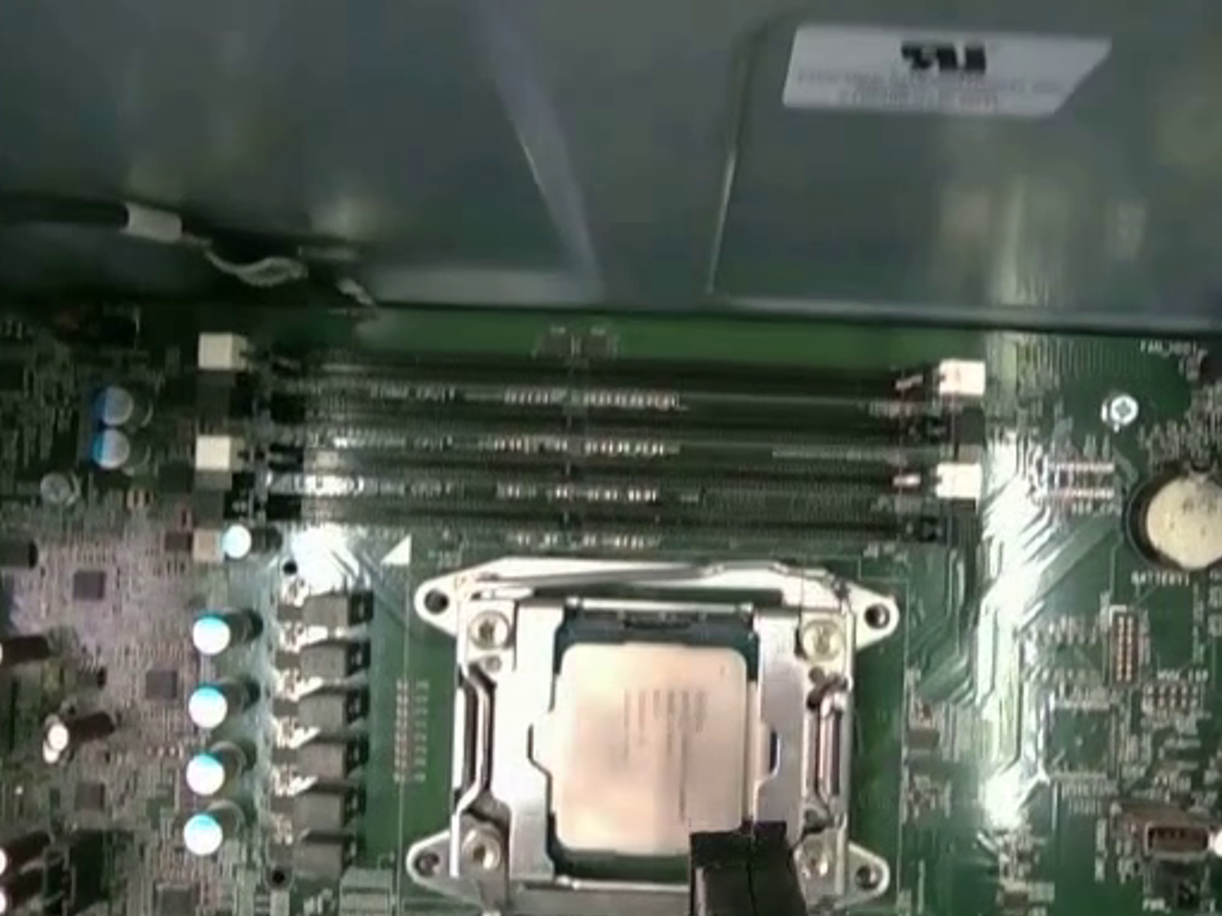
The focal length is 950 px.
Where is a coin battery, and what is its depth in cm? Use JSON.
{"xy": [1187, 520], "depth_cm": 20.0}
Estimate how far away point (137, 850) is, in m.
0.200
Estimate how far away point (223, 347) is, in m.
0.184
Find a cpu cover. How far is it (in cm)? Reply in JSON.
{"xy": [481, 721], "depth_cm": 19.7}
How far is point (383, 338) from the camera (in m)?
0.202
